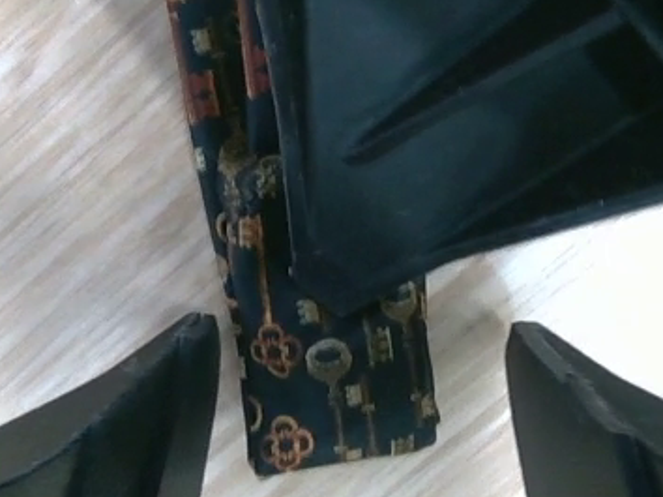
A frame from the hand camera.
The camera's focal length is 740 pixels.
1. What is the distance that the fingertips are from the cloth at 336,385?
11 millimeters
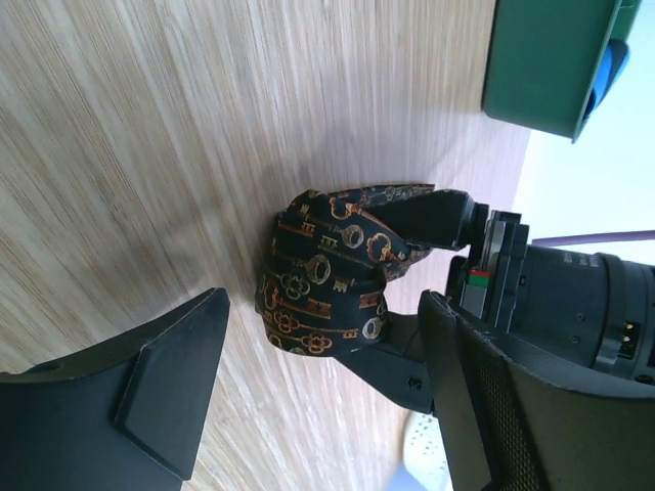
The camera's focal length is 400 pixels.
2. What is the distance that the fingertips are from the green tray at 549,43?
288 millimeters
